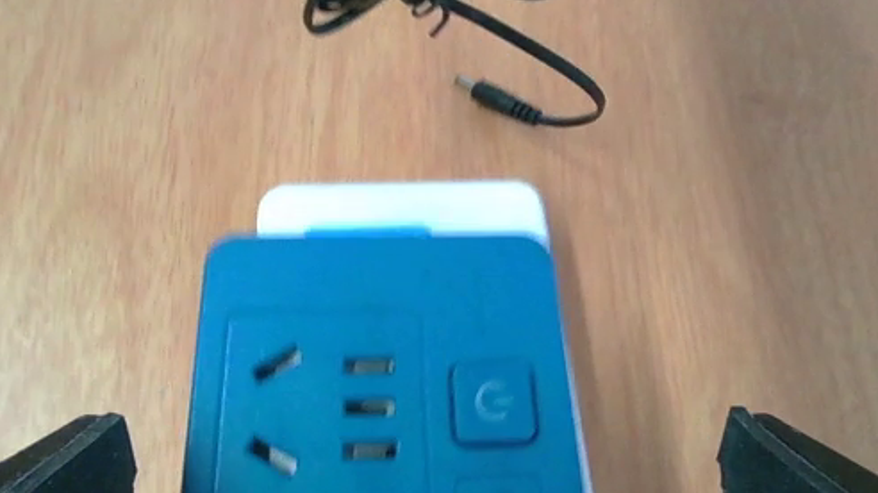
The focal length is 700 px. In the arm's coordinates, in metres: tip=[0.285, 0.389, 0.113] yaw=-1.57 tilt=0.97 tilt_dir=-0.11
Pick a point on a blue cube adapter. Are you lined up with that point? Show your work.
Blue cube adapter: at (382, 477)
Spot straight below the gripper: (415, 464)
Gap right in the picture ~ -0.005 m
Gap up in the picture ~ -0.002 m
Picture right, in the arm's axes = (cos(yaw), sin(yaw)) = (cos(-1.57), sin(-1.57)) = (0.001, -1.000)
Picture up, in the arm's axes = (-sin(yaw), cos(yaw)) = (1.000, 0.001)
Move = gap right * picture right + gap up * picture up = -0.005 * (0.001, -1.000) + (-0.002) * (1.000, 0.001) = (-0.002, 0.005) m
Goal = tip + move = (0.285, 0.389) + (-0.002, 0.005) = (0.283, 0.394) m
Length of the move = sqrt((-0.002)**2 + 0.005**2) = 0.005 m
Lined up (within 0.02 m)? 0.005 < 0.02, so yes
